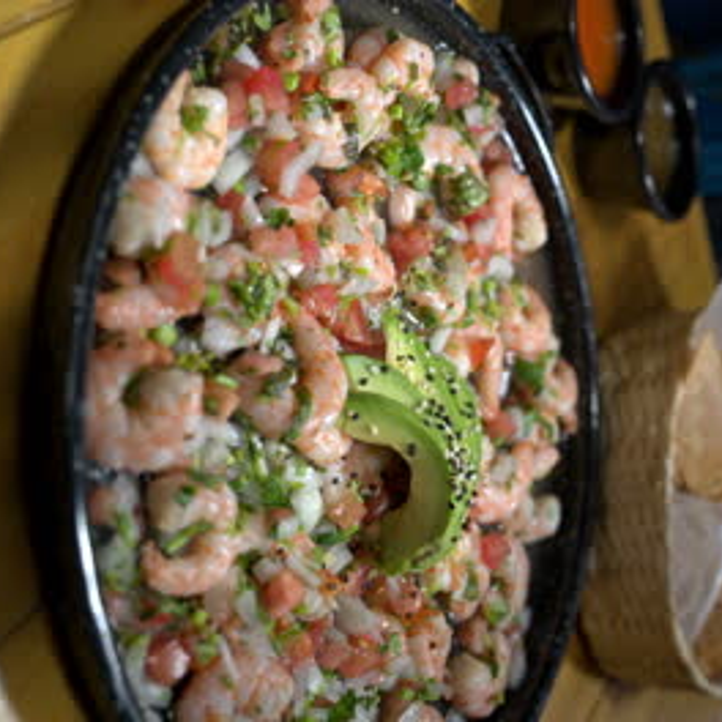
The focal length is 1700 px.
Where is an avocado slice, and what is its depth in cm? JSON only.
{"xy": [422, 430], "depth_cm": 58.6}
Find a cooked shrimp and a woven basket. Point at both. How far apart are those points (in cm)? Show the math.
Cooked shrimp: at (321, 389), depth ≈ 55.1 cm
Woven basket: at (641, 512), depth ≈ 71.8 cm
Offset across the image ≈ 12.0 cm
Depth offset = 71.8 - 55.1 = 16.7 cm
Total distance = sqrt(offset across the image^2 + depth offset^2) = sqrt(12.0^2 + 16.7^2) = 20.6 cm
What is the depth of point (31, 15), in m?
0.503
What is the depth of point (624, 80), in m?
0.768
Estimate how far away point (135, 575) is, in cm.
50.6
